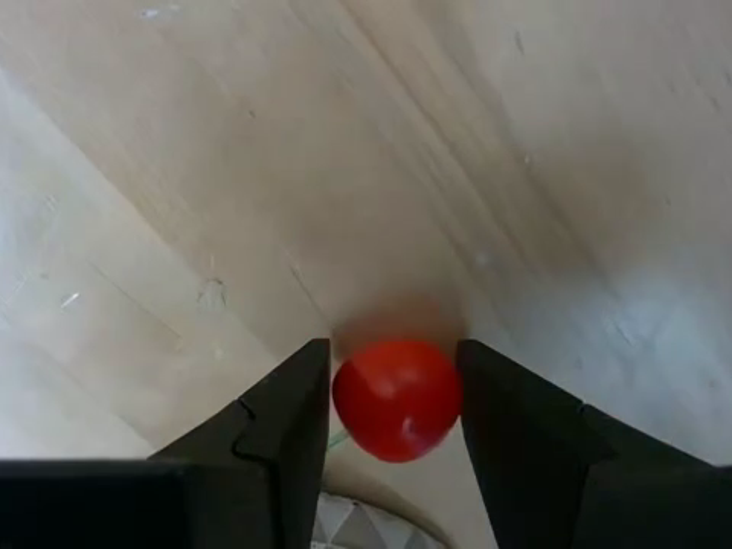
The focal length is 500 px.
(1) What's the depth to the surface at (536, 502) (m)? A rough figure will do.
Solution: 0.07 m
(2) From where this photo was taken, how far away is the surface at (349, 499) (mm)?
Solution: 122 mm
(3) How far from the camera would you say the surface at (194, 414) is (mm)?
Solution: 113 mm
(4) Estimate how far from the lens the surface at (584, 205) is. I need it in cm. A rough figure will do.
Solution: 9 cm
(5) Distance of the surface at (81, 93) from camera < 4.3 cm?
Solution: No
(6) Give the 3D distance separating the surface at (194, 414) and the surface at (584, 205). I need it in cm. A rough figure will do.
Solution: 9 cm
